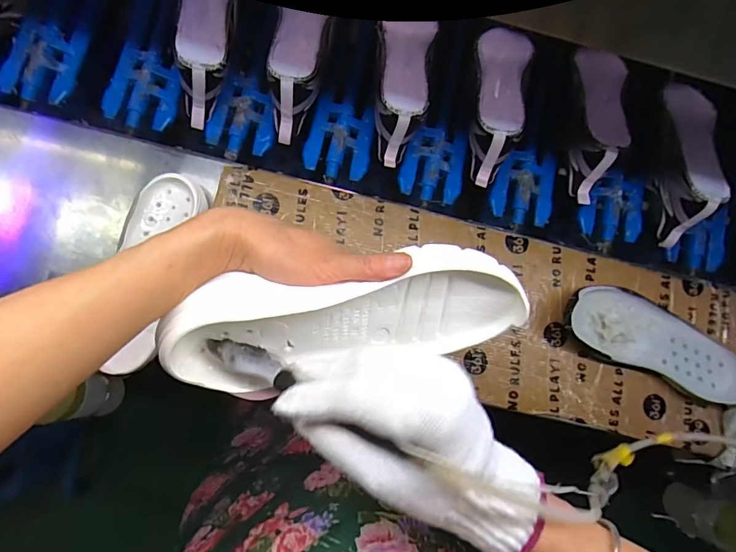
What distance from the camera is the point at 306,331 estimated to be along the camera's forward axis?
319mm

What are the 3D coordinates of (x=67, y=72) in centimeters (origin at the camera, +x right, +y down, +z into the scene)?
(-38.9, -26.4, 58.0)

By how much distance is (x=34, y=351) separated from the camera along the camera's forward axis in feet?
0.71

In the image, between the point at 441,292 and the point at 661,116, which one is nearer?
the point at 441,292

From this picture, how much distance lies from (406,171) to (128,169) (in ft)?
1.19

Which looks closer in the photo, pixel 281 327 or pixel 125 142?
pixel 281 327

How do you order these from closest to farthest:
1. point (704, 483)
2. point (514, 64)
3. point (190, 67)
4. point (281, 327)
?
point (281, 327) → point (190, 67) → point (514, 64) → point (704, 483)

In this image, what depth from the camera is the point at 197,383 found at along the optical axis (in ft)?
0.98

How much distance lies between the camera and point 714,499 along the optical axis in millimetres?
647

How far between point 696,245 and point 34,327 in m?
0.78

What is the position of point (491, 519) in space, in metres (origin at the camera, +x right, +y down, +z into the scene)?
(0.067, 0.132, 0.242)

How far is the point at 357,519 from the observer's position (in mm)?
322

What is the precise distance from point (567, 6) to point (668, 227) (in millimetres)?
326

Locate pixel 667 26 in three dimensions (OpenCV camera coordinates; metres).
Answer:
(0.358, -0.298, 0.535)

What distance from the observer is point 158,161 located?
0.57 meters

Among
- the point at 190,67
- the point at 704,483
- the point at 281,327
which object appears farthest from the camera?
the point at 704,483

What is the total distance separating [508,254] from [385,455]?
0.42m

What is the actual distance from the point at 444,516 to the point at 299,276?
6.32 inches

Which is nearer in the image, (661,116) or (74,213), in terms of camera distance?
(74,213)

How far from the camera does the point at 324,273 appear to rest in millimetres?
289

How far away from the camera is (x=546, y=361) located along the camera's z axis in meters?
0.59

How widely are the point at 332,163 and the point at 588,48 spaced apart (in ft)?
1.24

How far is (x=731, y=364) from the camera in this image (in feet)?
1.86
